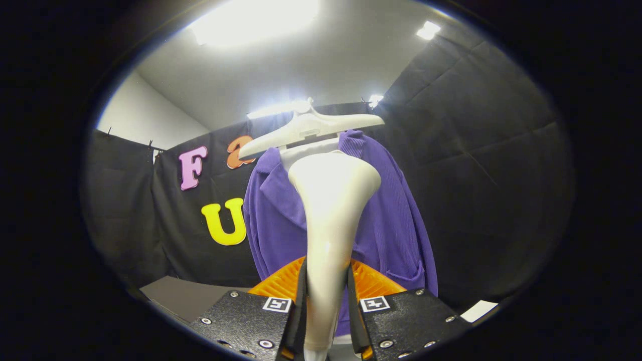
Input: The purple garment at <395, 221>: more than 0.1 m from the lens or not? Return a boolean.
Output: true
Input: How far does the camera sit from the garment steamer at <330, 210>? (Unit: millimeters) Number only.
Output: 126
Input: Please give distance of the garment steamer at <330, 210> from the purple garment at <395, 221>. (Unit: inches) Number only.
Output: 7.6
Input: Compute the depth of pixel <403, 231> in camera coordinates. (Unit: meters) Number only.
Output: 0.263
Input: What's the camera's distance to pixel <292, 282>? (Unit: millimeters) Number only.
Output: 95
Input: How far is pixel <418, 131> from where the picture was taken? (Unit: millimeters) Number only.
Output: 748
